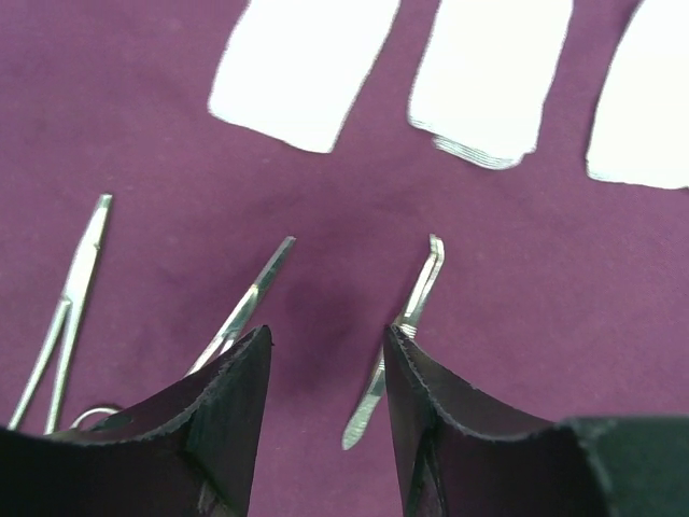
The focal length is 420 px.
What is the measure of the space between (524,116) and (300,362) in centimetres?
13.2

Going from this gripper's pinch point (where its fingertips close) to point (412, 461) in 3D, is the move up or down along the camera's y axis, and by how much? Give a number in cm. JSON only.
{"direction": "down", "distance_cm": 1.9}

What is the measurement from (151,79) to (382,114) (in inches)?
3.31

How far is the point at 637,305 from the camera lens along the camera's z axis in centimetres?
18.7

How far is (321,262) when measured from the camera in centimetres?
16.7

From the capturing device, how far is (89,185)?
0.15 m

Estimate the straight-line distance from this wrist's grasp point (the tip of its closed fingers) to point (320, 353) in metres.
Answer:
0.03

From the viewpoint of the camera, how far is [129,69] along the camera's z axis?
5.74 inches

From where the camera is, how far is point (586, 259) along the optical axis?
7.08 inches

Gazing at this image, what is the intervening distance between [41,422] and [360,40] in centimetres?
19.4

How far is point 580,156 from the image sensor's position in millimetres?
171

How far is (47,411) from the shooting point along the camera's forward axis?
0.17 meters

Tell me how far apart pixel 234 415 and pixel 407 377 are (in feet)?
0.13

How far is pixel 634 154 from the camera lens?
171 mm

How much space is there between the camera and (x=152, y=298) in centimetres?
16.2

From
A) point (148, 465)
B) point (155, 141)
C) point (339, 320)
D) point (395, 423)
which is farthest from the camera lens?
point (339, 320)

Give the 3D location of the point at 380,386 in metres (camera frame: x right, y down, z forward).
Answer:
(0.012, 0.053, 0.180)

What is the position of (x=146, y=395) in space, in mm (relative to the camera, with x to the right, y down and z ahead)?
(-83, 54, 170)

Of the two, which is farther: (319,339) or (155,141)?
(319,339)

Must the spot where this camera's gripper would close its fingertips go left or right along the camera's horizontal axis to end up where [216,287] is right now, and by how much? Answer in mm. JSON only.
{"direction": "left", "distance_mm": 45}

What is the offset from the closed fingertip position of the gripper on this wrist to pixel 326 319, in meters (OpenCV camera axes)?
(-0.002, -0.001, 0.024)

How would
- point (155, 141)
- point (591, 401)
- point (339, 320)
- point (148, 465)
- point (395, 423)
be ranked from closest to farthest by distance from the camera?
point (148, 465) → point (395, 423) → point (155, 141) → point (339, 320) → point (591, 401)

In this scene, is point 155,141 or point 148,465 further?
point 155,141

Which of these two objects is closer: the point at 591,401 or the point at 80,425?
the point at 80,425

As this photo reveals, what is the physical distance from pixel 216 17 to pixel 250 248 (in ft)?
0.27

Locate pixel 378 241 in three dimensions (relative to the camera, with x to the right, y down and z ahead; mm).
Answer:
(11, -8, 168)

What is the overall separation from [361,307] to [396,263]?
23mm
